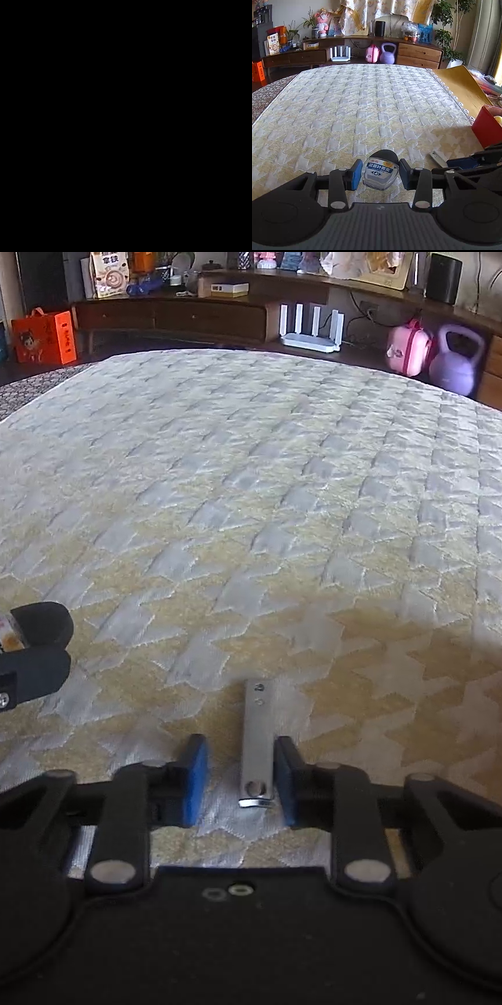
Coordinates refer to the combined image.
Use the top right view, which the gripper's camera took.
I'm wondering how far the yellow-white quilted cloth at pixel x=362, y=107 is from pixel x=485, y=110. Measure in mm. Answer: About 266 millimetres
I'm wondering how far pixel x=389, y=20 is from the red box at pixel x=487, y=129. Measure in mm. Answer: About 1838 millimetres
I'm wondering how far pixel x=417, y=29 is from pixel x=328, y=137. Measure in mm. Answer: About 1714 millimetres
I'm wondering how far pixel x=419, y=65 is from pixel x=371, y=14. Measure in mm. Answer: About 853 millimetres
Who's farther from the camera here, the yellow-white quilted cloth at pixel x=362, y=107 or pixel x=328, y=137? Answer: The yellow-white quilted cloth at pixel x=362, y=107
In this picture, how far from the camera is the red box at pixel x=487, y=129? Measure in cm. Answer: About 22.7 centimetres
